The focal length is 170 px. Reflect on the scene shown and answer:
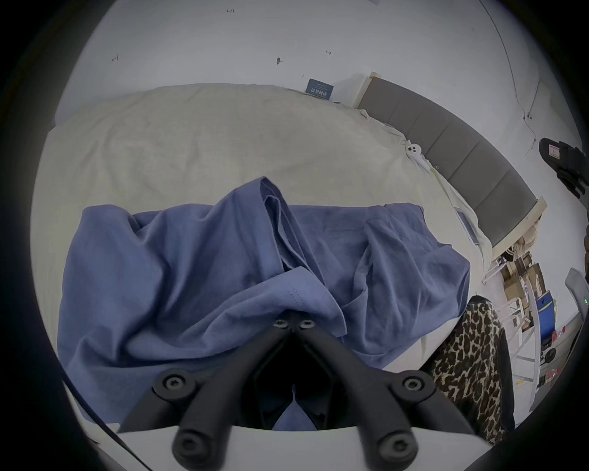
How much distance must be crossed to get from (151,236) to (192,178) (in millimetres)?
102

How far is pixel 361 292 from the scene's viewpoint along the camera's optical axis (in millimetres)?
131

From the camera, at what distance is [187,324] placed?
96 mm

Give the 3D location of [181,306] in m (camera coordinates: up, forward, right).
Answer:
(-0.050, 0.098, -0.079)

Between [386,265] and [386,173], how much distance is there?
0.951 feet

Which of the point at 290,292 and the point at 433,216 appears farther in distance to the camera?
the point at 433,216

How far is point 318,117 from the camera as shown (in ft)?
1.447

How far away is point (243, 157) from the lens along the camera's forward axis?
0.216 meters

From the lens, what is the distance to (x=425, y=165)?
518 mm

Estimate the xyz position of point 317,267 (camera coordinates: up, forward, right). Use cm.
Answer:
(-2.5, 13.4, 1.8)

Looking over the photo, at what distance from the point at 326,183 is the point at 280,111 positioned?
31.2 cm

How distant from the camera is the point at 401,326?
117 mm

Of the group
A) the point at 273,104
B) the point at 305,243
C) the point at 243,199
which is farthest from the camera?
the point at 273,104

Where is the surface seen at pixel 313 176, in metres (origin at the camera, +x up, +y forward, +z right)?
(0.084, 0.236, 0.026)

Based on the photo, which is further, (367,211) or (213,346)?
(367,211)

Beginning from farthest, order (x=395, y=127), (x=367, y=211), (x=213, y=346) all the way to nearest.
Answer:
(x=395, y=127) > (x=367, y=211) > (x=213, y=346)

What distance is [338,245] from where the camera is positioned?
0.162 m

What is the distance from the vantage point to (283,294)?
0.312 ft

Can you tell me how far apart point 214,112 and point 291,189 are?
28.5 centimetres

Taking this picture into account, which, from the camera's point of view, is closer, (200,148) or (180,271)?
(180,271)

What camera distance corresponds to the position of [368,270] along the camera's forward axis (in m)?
0.145

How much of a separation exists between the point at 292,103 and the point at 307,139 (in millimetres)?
320

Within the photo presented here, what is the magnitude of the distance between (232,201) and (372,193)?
0.232 metres
